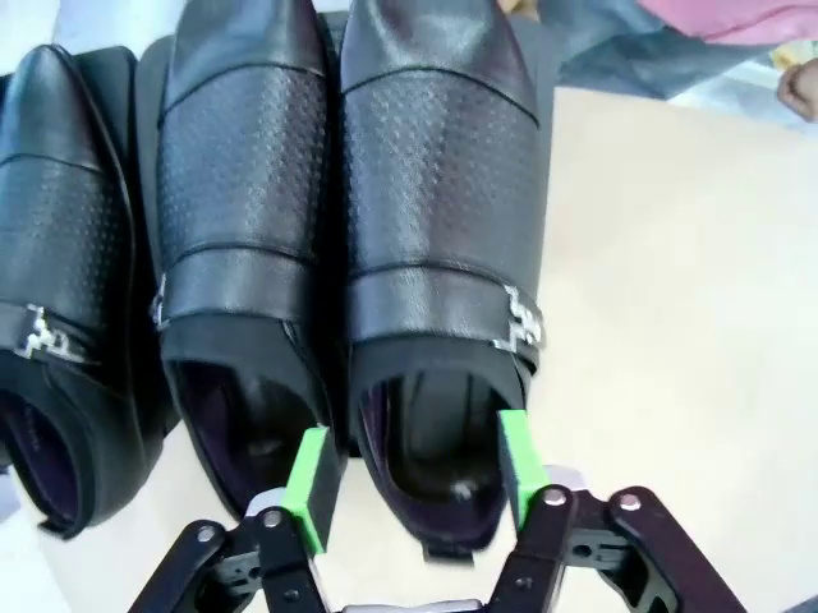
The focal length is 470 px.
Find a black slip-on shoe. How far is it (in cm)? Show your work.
Position in the image: (444, 158)
Endpoints: (351, 278), (538, 274)
Apparent span = √((538 − 351)² + (278 − 274)²) = 187 px
Real span ≈ 6.6 cm
Distance = focal length × real span / apparent span = 470 × 6.6 / 187 = 16.6 cm
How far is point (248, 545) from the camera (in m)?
0.096
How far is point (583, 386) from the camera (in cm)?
33.7
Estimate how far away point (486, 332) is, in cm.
14.0
